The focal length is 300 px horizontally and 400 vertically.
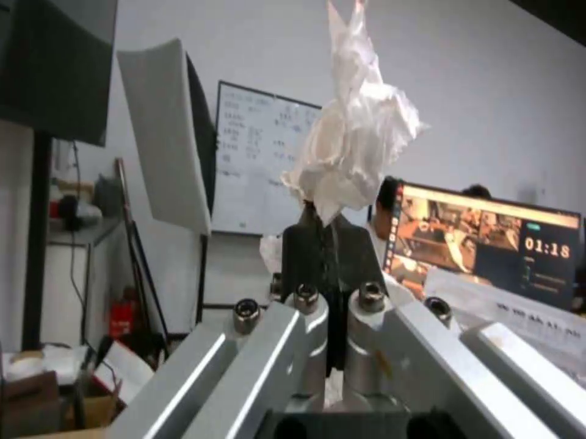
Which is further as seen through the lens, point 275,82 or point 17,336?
point 275,82

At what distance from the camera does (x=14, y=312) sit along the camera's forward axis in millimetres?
1069

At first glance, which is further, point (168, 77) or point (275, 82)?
point (275, 82)

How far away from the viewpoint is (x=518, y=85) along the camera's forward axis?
11.471ft

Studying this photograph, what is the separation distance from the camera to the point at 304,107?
2824mm

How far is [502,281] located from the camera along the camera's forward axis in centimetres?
107.0

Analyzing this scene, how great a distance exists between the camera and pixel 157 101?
1.46m

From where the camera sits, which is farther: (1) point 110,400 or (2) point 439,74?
(2) point 439,74

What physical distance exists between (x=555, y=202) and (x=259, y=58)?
154.90 inches

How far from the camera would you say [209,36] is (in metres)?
2.62

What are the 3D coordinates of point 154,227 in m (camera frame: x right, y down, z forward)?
(-1.256, 0.067, 2.655)

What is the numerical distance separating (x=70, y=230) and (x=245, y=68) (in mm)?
1740

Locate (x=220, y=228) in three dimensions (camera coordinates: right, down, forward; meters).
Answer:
(-0.661, 0.074, 2.649)

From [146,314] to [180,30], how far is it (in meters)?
1.83

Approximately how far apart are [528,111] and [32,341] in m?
4.71

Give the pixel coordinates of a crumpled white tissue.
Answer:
(353, 143)

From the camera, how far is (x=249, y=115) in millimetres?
2648

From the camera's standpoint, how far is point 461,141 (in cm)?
336.6
